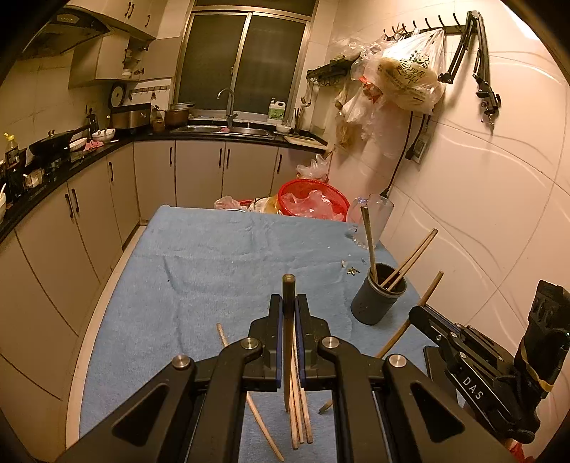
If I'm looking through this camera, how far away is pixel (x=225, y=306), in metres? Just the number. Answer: 0.37
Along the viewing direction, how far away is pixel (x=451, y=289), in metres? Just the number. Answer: 0.48
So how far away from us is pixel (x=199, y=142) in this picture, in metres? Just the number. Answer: 1.31
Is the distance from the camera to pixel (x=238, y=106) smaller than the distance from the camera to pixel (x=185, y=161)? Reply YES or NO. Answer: NO
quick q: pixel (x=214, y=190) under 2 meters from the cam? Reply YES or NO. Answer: YES
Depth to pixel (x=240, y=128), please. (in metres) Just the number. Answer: 1.59
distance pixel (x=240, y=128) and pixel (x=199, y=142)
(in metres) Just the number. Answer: 0.43
